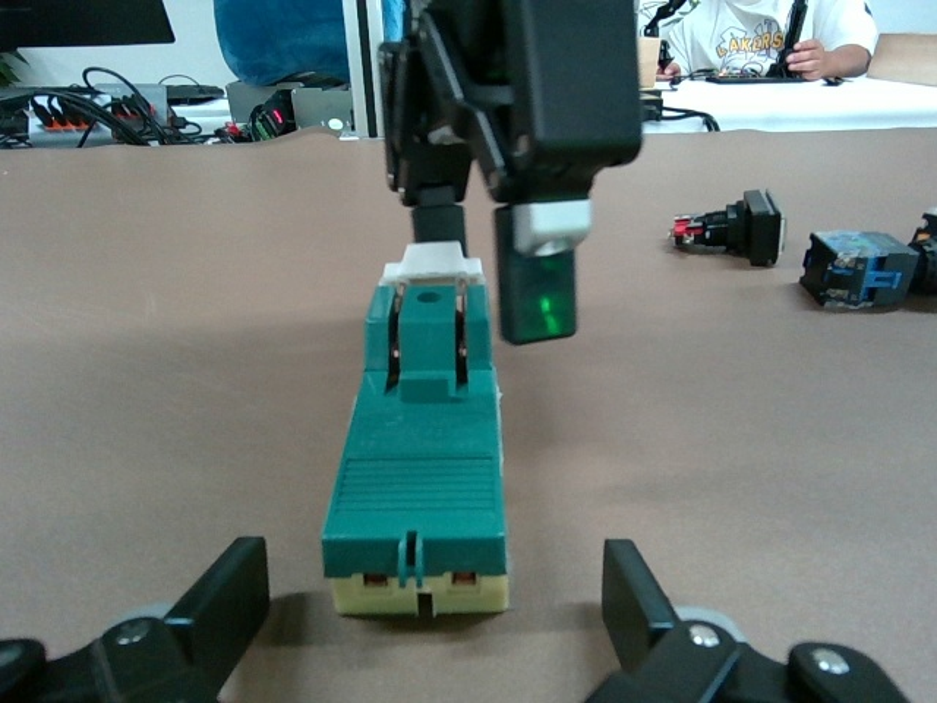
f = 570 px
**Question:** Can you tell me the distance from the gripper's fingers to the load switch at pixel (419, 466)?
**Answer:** I estimate 3.7 centimetres.

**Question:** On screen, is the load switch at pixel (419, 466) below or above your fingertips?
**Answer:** The load switch at pixel (419, 466) appears above the fingertips in the image.

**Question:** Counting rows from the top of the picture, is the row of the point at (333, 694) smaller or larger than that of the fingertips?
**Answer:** The row number is larger for the point at (333, 694).

